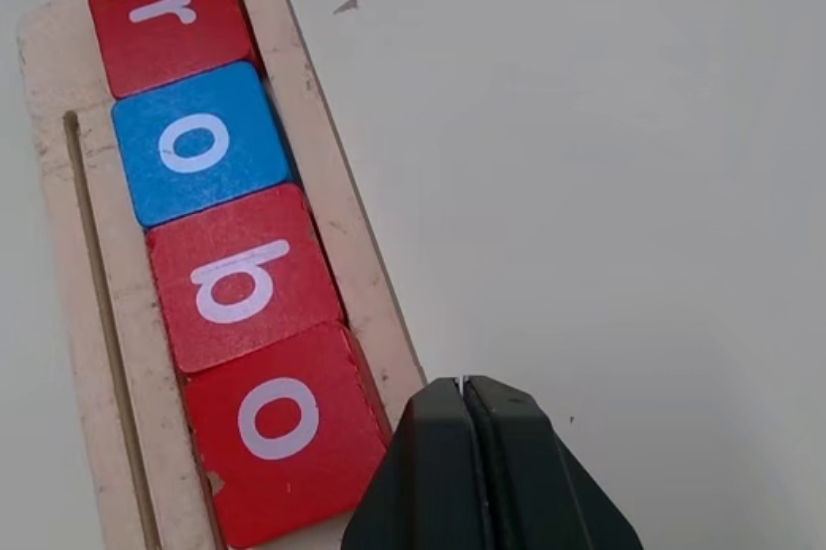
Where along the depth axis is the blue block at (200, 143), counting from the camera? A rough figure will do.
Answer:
118 millimetres
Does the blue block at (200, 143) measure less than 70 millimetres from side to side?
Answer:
yep
